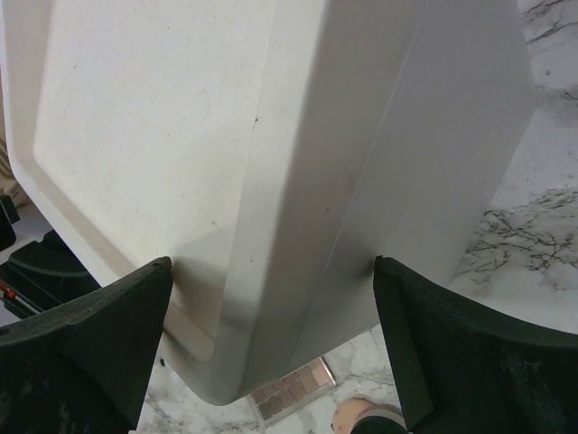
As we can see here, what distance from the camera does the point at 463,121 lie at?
151 mm

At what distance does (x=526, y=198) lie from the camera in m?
0.27

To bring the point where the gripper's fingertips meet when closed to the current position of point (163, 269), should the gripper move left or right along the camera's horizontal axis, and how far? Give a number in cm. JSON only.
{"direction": "left", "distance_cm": 4.2}

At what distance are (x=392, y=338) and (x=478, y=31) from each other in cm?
11.2

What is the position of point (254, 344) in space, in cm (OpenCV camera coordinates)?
(-1.1, 3.7, 10.5)

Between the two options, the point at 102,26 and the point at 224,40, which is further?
the point at 102,26

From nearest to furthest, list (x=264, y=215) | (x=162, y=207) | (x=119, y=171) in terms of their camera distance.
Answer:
(x=264, y=215), (x=162, y=207), (x=119, y=171)

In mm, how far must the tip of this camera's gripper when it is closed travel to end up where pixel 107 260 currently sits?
91

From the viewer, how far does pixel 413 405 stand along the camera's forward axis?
104 mm

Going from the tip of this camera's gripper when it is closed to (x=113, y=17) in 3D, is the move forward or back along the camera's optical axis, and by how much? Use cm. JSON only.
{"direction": "forward", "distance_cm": 2.6}

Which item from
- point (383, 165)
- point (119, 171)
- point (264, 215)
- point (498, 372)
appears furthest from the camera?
point (119, 171)

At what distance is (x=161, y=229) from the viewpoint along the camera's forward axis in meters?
0.15

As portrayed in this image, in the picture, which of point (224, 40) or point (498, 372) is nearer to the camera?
point (498, 372)

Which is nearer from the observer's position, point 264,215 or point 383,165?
point 264,215

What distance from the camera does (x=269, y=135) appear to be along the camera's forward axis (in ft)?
0.28

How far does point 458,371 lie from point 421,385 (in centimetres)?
2.6

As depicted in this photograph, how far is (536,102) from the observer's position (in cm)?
26.3

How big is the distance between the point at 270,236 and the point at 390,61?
5.5 cm

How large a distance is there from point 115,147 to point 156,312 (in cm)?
9.6

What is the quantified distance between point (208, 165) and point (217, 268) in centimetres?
3.9

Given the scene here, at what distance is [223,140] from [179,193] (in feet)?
0.11

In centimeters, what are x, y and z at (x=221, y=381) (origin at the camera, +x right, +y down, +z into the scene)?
(-2.3, 5.2, 11.4)

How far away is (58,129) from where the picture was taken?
222 mm

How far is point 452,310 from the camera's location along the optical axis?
8.7 centimetres

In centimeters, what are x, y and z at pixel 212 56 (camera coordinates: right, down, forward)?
(-2.9, -6.0, 13.0)

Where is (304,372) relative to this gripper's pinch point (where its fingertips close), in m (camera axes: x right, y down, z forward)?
(0.021, 0.154, 0.252)

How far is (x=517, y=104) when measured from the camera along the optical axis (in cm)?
20.9
